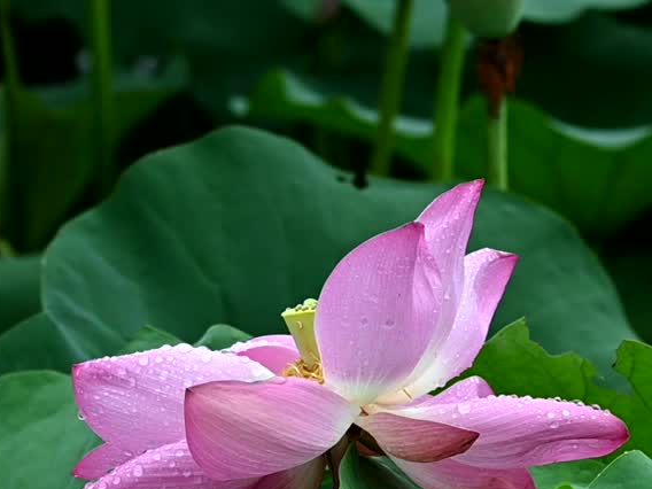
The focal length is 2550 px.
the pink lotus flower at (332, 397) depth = 1.00 m
